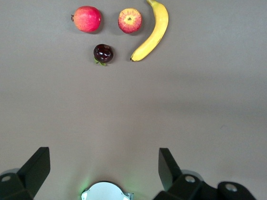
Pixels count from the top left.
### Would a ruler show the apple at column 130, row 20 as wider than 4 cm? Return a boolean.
True

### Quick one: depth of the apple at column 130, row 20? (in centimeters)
Approx. 51.5 cm

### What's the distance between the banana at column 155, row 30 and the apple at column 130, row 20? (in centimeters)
Approx. 8.1 cm

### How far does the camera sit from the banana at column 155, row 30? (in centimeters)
Approx. 54.0 cm

